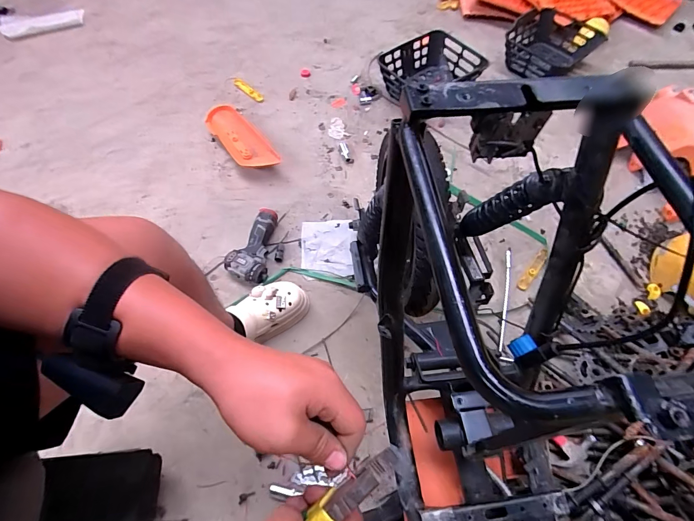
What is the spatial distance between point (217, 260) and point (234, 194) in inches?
9.11

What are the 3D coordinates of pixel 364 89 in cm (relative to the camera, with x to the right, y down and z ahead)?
(6.6, -64.9, 133.1)

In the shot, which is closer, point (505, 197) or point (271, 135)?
point (505, 197)

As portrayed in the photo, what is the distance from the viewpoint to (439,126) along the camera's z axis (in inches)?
48.93

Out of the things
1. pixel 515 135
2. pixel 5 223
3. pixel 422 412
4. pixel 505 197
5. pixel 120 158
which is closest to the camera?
pixel 5 223

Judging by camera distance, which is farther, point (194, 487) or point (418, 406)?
point (194, 487)

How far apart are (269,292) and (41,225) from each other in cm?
59.1

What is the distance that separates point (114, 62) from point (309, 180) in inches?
34.13

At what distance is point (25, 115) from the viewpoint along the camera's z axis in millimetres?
1202

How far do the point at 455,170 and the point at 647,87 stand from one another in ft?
4.069

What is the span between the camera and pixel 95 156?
1.139 meters

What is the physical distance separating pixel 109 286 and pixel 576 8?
2230 mm

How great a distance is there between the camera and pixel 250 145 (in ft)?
3.711

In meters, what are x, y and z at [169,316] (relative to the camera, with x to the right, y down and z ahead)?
(-0.133, 0.042, 0.263)

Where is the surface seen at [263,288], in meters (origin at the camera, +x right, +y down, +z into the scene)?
(-0.203, 0.069, 0.853)

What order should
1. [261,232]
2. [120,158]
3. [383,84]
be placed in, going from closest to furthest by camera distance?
[261,232] → [120,158] → [383,84]

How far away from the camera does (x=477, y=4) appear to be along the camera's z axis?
1.688 metres

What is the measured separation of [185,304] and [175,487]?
661mm

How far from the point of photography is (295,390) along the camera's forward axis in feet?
0.810

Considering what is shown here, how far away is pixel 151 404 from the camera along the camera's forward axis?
0.805 meters

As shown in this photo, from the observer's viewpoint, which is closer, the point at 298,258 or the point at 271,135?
the point at 298,258

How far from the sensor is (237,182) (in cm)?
109.1

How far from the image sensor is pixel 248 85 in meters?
1.270
